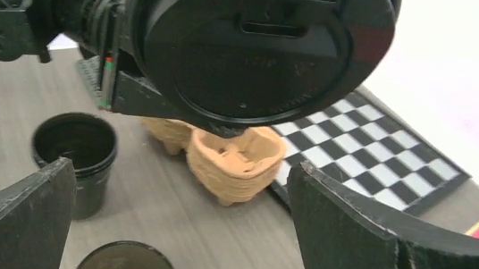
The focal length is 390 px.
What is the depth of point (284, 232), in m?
0.487
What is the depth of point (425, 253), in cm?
6.5
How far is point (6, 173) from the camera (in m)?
0.489
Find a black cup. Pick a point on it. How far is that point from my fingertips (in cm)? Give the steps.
Where the fingertips would meet: pixel (180, 171), depth ≈ 14.9 cm
Black cup: pixel (75, 137), depth ≈ 44.7 cm
Ahead = object depth - fingertip depth = 44.7 - 14.9 = 29.8 cm
Right of the fingertips ≈ -12.7 cm
Down from the fingertips ≈ -0.3 cm
Total distance = √(ahead² + right² + down²) = √(29.8² + (-12.7)² + (-0.3)²) = 32.4 cm
